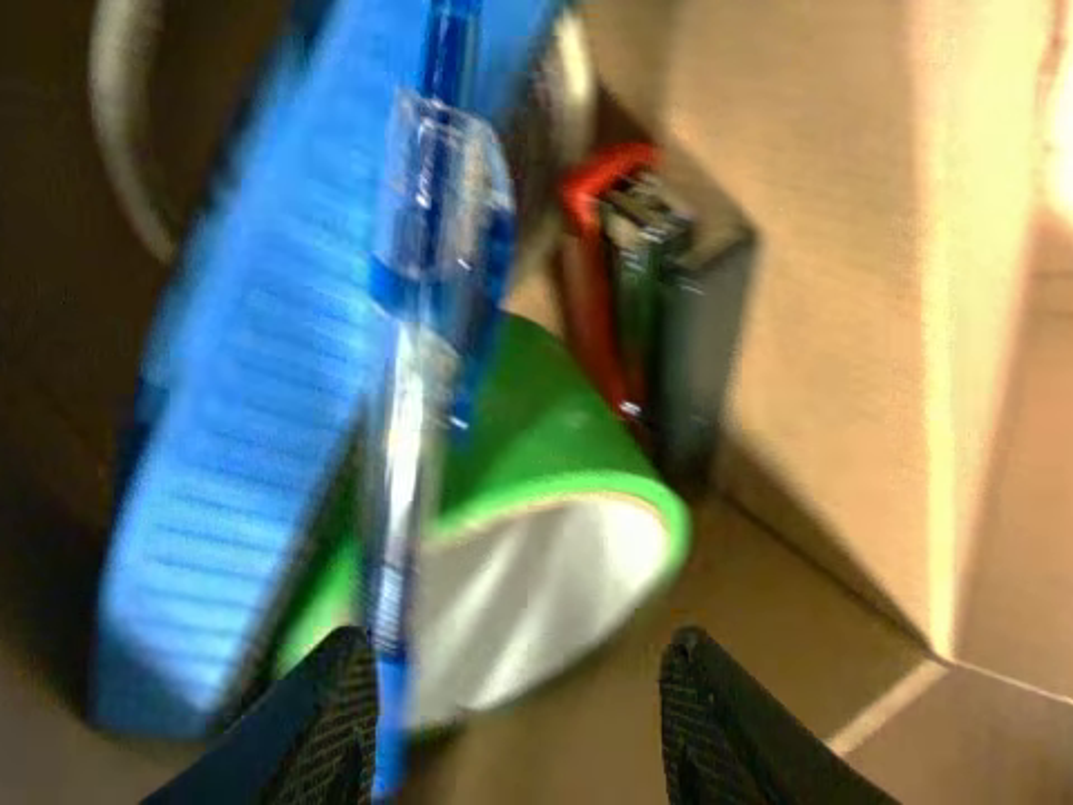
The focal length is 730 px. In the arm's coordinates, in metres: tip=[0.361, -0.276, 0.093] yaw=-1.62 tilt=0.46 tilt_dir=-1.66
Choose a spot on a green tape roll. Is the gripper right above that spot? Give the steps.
Green tape roll: at (555, 546)
Spot straight below the gripper: (450, 548)
Offset right in the picture ≈ 0.029 m
Offset up in the picture ≈ -0.024 m
Picture right, in the arm's axes = (cos(yaw), sin(yaw)) = (cos(-1.62), sin(-1.62)) = (-0.049, -0.999)
Picture up, in the arm's axes = (-sin(yaw), cos(yaw)) = (0.999, -0.049)
Move = offset right × picture right + offset up × picture up = 0.029 × (-0.049, -0.999) + (-0.024) × (0.999, -0.049) = (-0.025, -0.028) m
Goal = tip + move = (0.361, -0.276) + (-0.025, -0.028) = (0.336, -0.304) m
Length of the move = √((-0.025)² + (-0.028)²) = 0.038 m
Lined up (within 0.02 m)? 0.038 ≥ 0.02, so no
